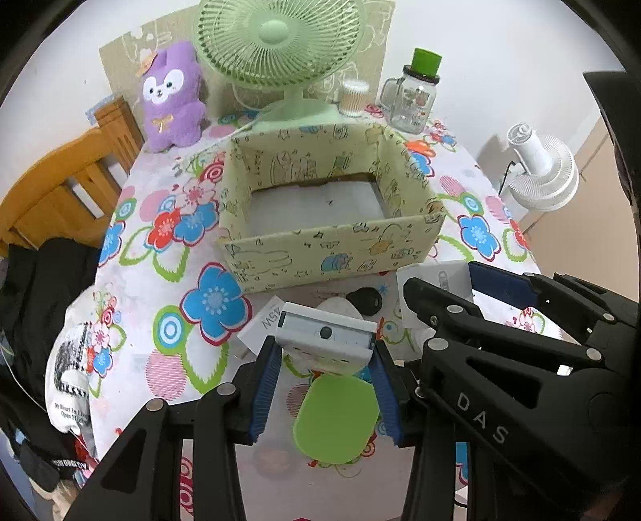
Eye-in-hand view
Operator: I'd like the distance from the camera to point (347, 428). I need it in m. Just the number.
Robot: 0.200
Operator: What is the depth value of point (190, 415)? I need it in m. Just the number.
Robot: 0.063
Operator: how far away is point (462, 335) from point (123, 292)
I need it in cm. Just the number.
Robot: 35.9
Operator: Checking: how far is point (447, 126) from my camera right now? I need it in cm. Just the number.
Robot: 55.2
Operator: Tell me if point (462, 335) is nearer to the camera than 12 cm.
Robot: Yes.
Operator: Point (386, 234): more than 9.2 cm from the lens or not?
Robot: Yes.
